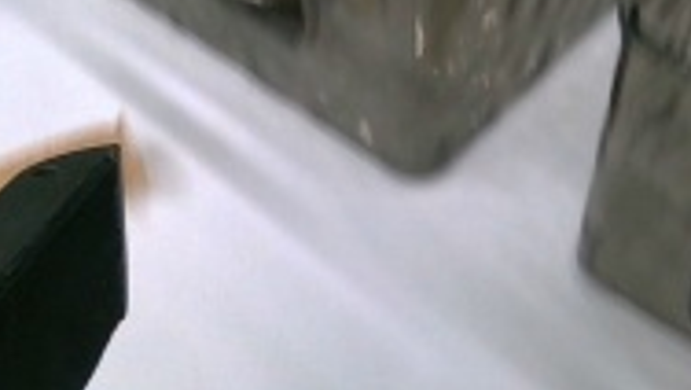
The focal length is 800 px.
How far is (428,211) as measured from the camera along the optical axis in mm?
208

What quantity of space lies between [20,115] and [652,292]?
18.5 centimetres

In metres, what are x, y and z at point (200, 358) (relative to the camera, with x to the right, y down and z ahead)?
(-0.034, 0.038, 0.189)

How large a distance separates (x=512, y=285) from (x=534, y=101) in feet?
0.201

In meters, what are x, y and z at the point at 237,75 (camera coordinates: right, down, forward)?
(-0.033, -0.037, 0.244)

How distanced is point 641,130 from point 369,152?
86 mm

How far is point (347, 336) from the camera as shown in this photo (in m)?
0.189

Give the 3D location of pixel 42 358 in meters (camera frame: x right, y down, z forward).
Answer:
(-0.027, 0.014, 0.071)

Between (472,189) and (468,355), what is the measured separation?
0.153 ft

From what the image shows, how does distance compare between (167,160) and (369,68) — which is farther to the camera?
(167,160)

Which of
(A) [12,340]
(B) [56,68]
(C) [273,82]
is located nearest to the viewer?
(A) [12,340]

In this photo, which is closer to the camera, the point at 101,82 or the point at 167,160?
the point at 167,160

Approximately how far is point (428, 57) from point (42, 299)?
0.414ft

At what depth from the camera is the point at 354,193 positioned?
21.3cm

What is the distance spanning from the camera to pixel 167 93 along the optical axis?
242 millimetres

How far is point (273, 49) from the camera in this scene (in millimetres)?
218

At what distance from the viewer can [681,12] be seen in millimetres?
161

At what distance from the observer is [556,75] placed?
0.233 m

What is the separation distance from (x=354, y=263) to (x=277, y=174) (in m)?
0.036

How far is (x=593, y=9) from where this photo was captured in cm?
23.6

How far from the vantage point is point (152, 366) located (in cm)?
18.8

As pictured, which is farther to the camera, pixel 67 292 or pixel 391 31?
pixel 391 31

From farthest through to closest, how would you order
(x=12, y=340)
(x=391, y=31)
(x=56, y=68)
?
(x=56, y=68) > (x=391, y=31) > (x=12, y=340)
